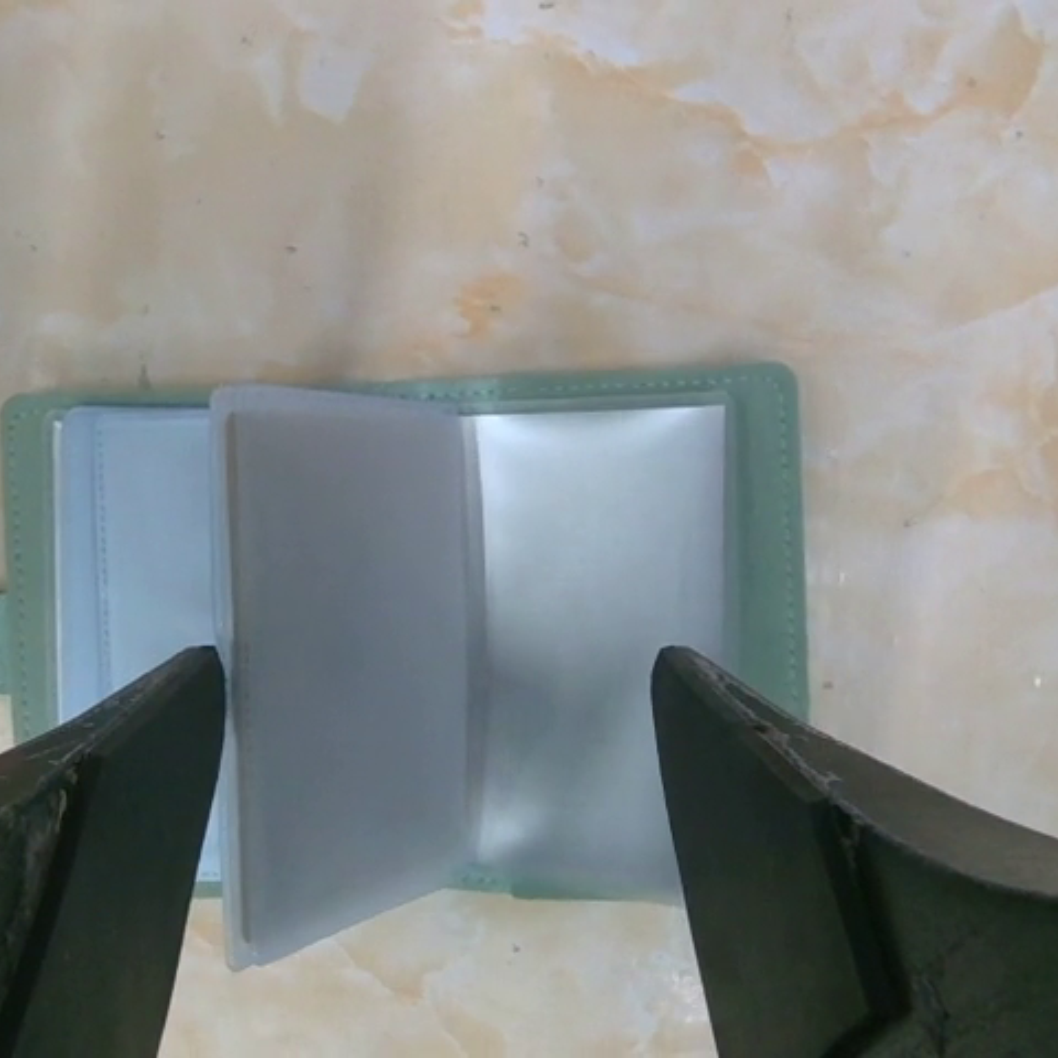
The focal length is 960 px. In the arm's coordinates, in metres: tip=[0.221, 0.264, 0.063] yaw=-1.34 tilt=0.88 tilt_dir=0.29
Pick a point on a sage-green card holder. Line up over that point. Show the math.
Sage-green card holder: pixel (439, 549)
Spot straight below the gripper: (455, 639)
Error right in the image ~ -0.003 m
Error up in the image ~ 0.018 m
Image right, in the arm's axes = (cos(yaw), sin(yaw)) = (cos(-1.34), sin(-1.34)) = (0.229, -0.973)
Image up, in the arm's axes = (-sin(yaw), cos(yaw)) = (0.973, 0.229)
Move = error right * image right + error up * image up = -0.003 * (0.229, -0.973) + 0.018 * (0.973, 0.229) = (0.017, 0.007) m
Goal = tip + move = (0.221, 0.264) + (0.017, 0.007) = (0.238, 0.271) m
Distance to move = sqrt(0.017**2 + 0.007**2) = 0.018 m
Lined up before the move (within 0.02 m)? 0.018 < 0.02, so yes
